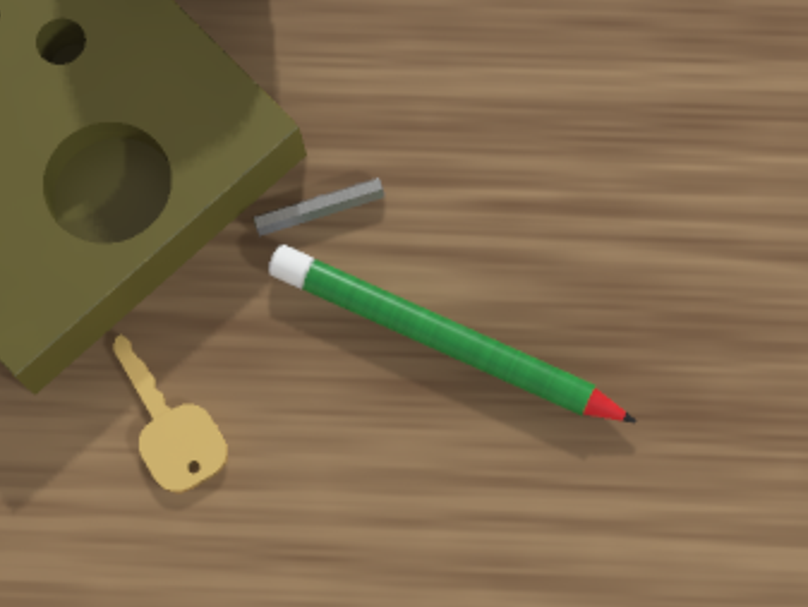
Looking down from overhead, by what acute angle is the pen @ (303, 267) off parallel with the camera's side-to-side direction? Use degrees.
Roughly 26 degrees
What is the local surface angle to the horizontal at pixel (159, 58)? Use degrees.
Roughly 0 degrees
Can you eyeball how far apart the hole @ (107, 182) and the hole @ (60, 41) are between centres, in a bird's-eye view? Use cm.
Roughly 5 centimetres
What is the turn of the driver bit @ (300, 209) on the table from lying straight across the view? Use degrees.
Roughly 18 degrees
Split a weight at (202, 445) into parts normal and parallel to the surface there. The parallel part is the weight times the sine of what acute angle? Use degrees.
Roughly 0 degrees
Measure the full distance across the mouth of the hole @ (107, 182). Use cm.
Roughly 4 centimetres
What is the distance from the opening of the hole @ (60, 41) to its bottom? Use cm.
Roughly 2 centimetres
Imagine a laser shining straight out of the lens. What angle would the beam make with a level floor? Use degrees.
Roughly 73 degrees
